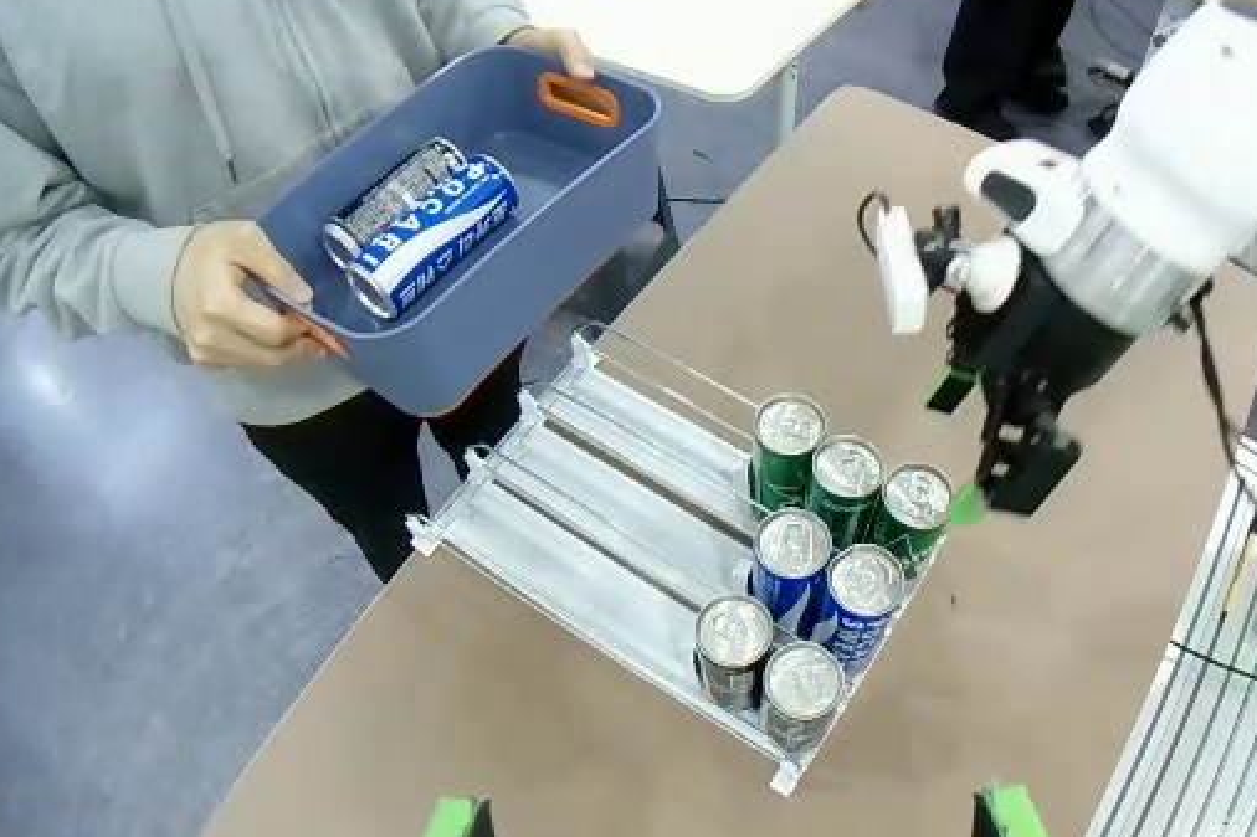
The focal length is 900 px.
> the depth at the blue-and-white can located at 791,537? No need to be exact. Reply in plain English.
The camera depth at the blue-and-white can located at 791,537 is 23 inches.
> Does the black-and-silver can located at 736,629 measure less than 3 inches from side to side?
yes
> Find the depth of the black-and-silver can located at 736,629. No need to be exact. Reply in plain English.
Looking through the camera, the black-and-silver can located at 736,629 is about 23 inches away.
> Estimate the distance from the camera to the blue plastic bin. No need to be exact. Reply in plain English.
In this image, the depth of the blue plastic bin is roughly 26 inches.
